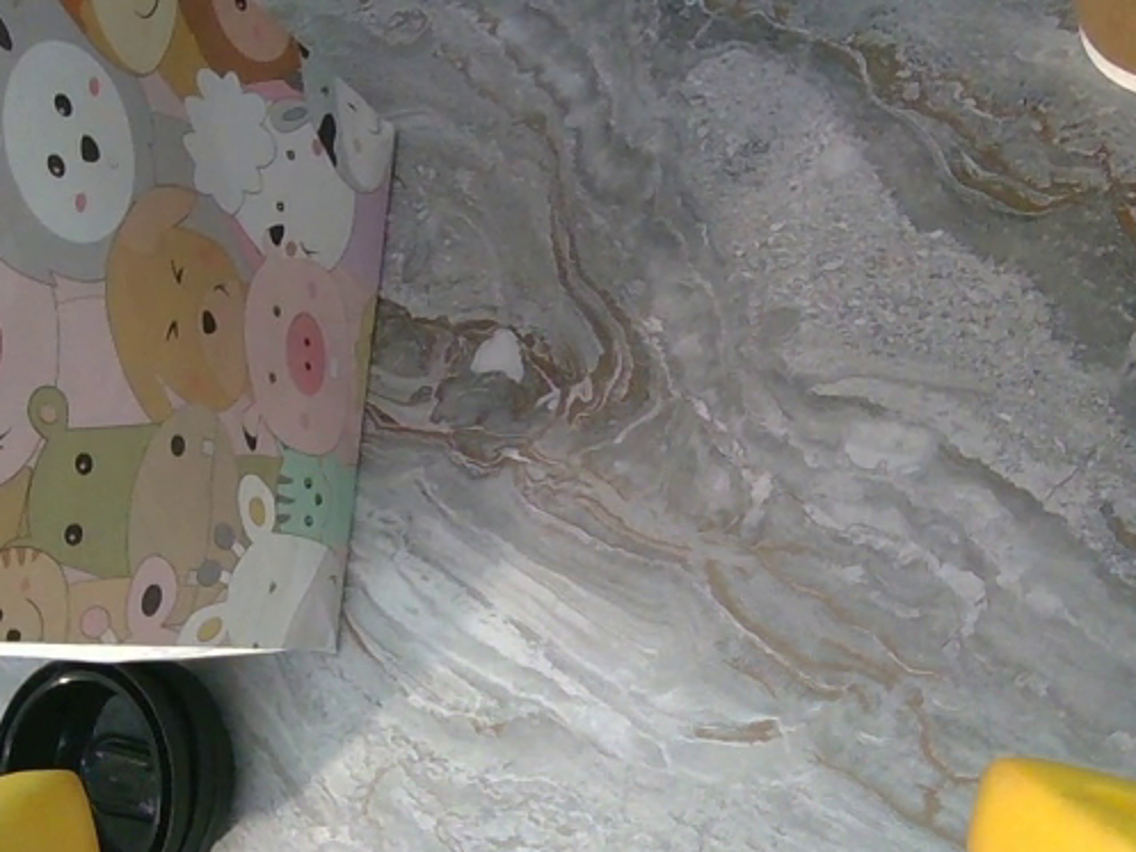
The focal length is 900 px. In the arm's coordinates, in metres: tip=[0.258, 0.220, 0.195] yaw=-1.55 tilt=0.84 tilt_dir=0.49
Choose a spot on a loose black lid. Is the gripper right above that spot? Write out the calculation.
Loose black lid: pixel (110, 780)
Where the gripper would land: (820, 754)
Offset right in the image ≈ -0.249 m
Offset up in the image ≈ -0.007 m
Image right, in the arm's axes = (cos(yaw), sin(yaw)) = (cos(-1.55), sin(-1.55)) = (0.021, -1.000)
Image up, in the arm's axes = (-sin(yaw), cos(yaw)) = (1.000, 0.021)
Move = offset right × image right + offset up × image up = -0.249 × (0.021, -1.000) + (-0.007) × (1.000, 0.021) = (-0.012, 0.249) m
New position = tip + move = (0.258, 0.220) + (-0.012, 0.249) = (0.246, 0.469) m
Length of the move = √((-0.012)² + 0.249²) = 0.249 m
Lined up (within 0.02 m)? 0.249 ≥ 0.02, so no
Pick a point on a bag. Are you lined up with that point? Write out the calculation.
Bag: pixel (65, 266)
Where the gripper would land: (820, 754)
Offset right in the image ≈ -0.144 m
Offset up in the image ≈ 0.120 m
Image right, in the arm's axes = (cos(yaw), sin(yaw)) = (cos(-1.55), sin(-1.55)) = (0.021, -1.000)
Image up, in the arm's axes = (-sin(yaw), cos(yaw)) = (1.000, 0.021)
Move = offset right × image right + offset up × image up = -0.144 × (0.021, -1.000) + 0.120 × (1.000, 0.021) = (0.117, 0.147) m
New position = tip + move = (0.258, 0.220) + (0.117, 0.147) = (0.375, 0.367) m
Length of the move = √(0.117² + 0.147²) = 0.188 m
Lined up (within 0.02 m)? 0.188 ≥ 0.02, so no
